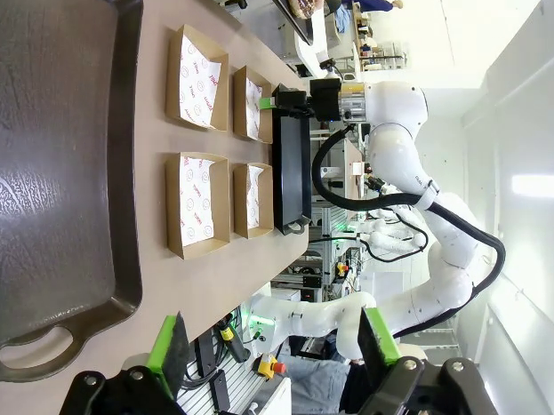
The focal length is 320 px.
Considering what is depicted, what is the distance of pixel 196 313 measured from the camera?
48.4 cm

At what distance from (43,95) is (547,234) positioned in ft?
9.920

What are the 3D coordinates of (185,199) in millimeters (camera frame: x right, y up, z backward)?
(-135, 12, -463)

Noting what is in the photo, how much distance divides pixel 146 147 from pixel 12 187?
0.192 meters

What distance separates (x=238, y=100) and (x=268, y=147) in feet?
0.614

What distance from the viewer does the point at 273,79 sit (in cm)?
80.4

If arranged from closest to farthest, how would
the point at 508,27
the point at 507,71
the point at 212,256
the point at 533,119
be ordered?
the point at 212,256 → the point at 533,119 → the point at 507,71 → the point at 508,27

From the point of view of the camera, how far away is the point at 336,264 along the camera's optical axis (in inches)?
101.76

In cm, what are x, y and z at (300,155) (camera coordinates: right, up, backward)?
(7.2, 16.0, -99.1)

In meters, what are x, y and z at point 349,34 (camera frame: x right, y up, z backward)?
(0.973, 2.325, -3.815)

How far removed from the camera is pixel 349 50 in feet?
12.024

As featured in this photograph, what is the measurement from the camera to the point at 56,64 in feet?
0.791

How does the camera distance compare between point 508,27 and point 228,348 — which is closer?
point 228,348

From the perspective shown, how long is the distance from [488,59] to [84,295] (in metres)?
4.631

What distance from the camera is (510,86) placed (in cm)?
248.2

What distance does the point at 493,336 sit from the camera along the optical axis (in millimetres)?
2811

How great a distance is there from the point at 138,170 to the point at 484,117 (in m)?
4.144

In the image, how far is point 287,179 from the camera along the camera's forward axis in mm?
882

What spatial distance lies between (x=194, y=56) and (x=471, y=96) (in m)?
4.187

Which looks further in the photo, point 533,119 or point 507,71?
point 507,71

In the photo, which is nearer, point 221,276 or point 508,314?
point 221,276

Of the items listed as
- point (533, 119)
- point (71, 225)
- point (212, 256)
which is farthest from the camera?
point (533, 119)

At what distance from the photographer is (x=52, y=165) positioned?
250 millimetres
